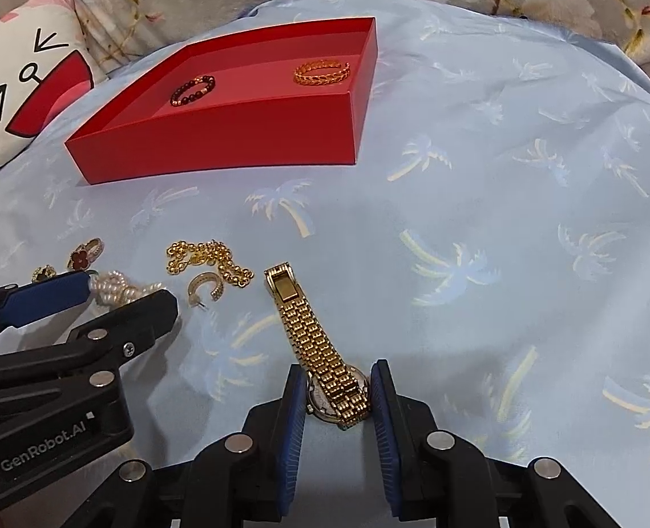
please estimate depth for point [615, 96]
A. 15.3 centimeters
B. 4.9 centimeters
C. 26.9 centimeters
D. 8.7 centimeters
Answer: C.
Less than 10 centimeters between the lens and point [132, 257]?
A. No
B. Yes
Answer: A.
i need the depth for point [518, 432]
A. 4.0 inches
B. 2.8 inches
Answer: A.
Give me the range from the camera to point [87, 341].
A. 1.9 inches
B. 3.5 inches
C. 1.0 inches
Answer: B.
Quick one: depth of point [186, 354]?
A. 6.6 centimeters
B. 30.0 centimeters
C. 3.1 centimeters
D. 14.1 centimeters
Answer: D.
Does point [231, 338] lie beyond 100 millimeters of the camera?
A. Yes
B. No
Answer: A.
